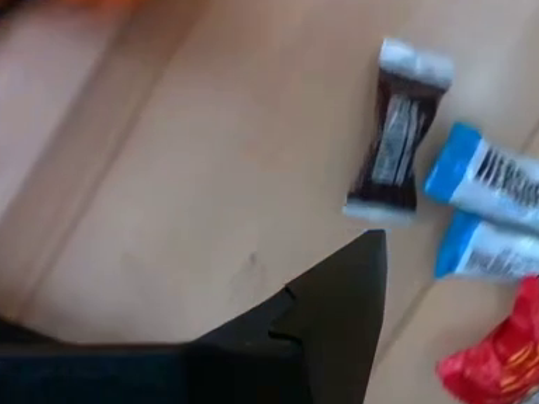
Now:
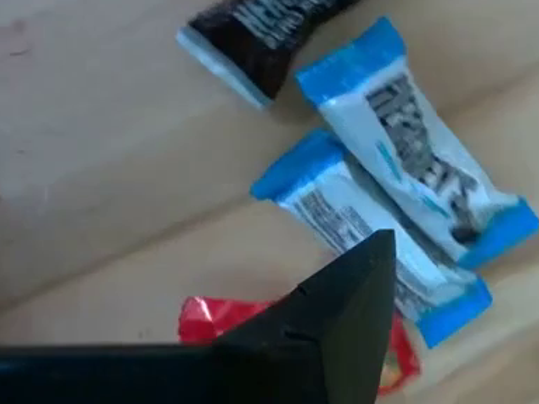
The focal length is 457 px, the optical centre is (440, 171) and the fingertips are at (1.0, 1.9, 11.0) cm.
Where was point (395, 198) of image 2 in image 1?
[528, 226]
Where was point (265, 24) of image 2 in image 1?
[391, 174]
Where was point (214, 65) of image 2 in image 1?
[369, 213]
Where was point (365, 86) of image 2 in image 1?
[470, 171]
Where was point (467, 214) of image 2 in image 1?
out of view
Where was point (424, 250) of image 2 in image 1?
out of view
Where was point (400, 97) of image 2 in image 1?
[494, 163]
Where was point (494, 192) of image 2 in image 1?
out of view
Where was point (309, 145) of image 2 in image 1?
[455, 226]
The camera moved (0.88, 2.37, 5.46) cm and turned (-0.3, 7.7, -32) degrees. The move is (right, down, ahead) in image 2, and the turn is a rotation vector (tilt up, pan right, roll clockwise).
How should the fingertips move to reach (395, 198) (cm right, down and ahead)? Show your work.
In image 1: (528, 226)
Lens distortion: small
With the camera's turn undone = (528, 226) rotated by (0.3, -7.7, 32) degrees = (428, 244)
Disparity in y = 244 - 198 = 46 px
Pixels from centre = 244 - 171 = 73 px
Depth = (focal length * move down - pixels from centre * move ahead) / disparity = (457 * 2.37 - 73 * 5.46) / 46 = (1083.09 - 398.58) / 46 = 684.51 / 46 = 14.9 cm
Right of the camera = (x - centre x) * depth / focal length = (395 - 440) * 14.9 / 457 = -1.5 cm
Down from the camera = (y - centre y) * depth / focal length = (198 - 171) * 14.9 / 457 = 0.9 cm
Offset = (right, down, depth) - fingertips = (-1.5, 0.9, 14.9) - (1.0, 1.9, 11.0) = (-2.5, -1.0, 3.9) cm
Between the fingers? no
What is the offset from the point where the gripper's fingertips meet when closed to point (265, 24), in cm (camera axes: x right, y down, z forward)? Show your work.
In image 1: (391, 174)
Lens distortion: small
With the camera's turn undone = (391, 174) rotated by (0.3, -7.7, 32) degrees = (337, 128)
Disparity in y = 128 - 24 = 104 px
Pixels from centre = 128 - 171 = -43 px
Depth = (focal length * move down - pixels from centre * move ahead) / disparity = (457 * 2.37 - (-43) * 5.46) / 104 = (1083.09 - (-234.78)) / 104 = 1317.87 / 104 = 12.7 cm
Right of the camera = (x - centre x) * depth / focal length = (265 - 440) * 12.7 / 457 = -4.9 cm
Down from the camera = (y - centre y) * depth / focal length = (24 - 171) * 12.7 / 457 = -4.1 cm
Offset = (right, down, depth) - fingertips = (-4.9, -4.1, 12.7) - (1.0, 1.9, 11.0) = (-5.9, -6.0, 1.7) cm
Between the fingers? no
